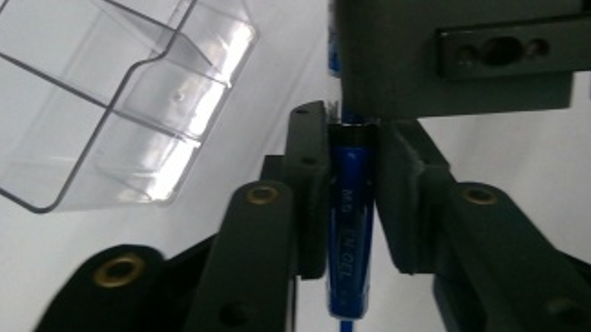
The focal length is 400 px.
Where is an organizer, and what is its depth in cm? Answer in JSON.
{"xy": [72, 135], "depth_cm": 22.0}
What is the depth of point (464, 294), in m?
0.068
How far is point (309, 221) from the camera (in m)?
0.081
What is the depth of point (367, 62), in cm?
7.1
